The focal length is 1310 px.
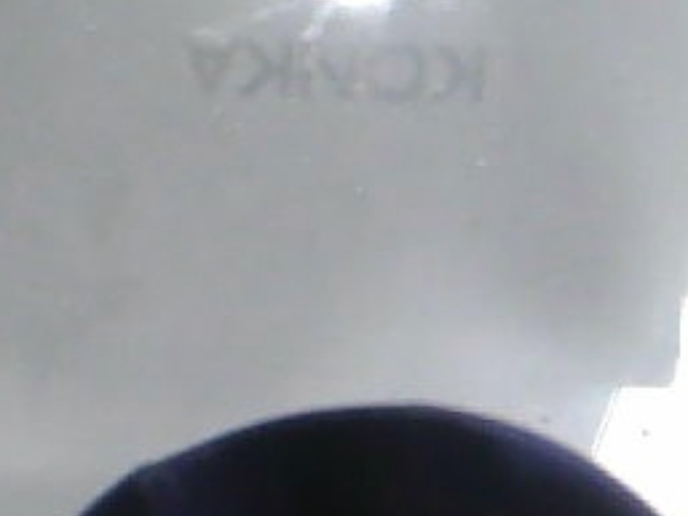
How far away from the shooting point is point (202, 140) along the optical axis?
14.9 centimetres

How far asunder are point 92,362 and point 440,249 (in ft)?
0.14

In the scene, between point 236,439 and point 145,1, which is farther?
point 145,1

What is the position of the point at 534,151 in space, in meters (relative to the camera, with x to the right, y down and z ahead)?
(0.022, -0.012, 0.151)

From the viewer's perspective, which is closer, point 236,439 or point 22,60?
point 236,439

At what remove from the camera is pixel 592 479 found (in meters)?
0.10

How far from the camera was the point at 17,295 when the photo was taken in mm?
154

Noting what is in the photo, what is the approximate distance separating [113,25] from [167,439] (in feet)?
0.17

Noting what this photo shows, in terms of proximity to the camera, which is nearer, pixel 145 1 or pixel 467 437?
pixel 467 437

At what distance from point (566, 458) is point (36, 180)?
74 mm

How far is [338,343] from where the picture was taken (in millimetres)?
157

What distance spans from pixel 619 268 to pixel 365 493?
0.06 meters

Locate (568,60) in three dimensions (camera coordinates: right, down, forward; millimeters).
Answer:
(25, -22, 148)

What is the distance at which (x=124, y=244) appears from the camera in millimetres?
153

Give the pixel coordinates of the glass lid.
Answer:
(314, 132)

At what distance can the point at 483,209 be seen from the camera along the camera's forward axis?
0.500 ft

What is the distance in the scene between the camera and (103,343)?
156 millimetres

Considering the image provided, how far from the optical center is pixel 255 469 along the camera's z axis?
105 mm
